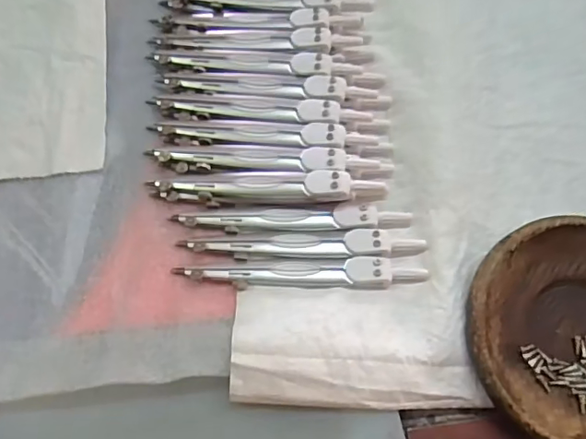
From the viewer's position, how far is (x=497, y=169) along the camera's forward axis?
0.960 feet

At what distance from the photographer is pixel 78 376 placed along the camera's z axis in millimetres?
242

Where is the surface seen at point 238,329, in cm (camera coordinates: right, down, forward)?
(-2.6, 5.3, 24.7)

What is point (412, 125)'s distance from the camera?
302 mm

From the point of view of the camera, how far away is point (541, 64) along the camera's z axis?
322mm

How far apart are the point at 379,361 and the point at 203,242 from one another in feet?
0.363

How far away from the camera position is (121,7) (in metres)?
0.331

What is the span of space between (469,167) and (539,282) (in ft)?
0.235

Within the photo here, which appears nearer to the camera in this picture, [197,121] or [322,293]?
[322,293]

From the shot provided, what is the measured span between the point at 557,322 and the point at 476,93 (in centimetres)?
13.8

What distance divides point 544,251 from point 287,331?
0.466ft

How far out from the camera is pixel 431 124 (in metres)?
0.299

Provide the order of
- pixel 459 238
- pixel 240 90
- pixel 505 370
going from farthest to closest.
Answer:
pixel 240 90, pixel 459 238, pixel 505 370

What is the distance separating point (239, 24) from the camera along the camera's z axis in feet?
1.063

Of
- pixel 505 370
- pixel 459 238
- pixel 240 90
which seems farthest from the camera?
pixel 240 90

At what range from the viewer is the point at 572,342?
25.9 centimetres

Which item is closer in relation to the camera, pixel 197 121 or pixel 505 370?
pixel 505 370

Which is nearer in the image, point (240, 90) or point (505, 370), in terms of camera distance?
point (505, 370)

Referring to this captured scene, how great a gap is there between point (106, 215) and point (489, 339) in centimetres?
21.2

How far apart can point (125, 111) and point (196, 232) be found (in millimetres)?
90

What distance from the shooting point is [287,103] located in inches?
11.76

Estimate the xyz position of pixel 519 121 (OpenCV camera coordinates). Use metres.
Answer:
(0.134, -0.058, 0.306)

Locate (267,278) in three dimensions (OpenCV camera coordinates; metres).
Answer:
(-0.013, 0.031, 0.271)
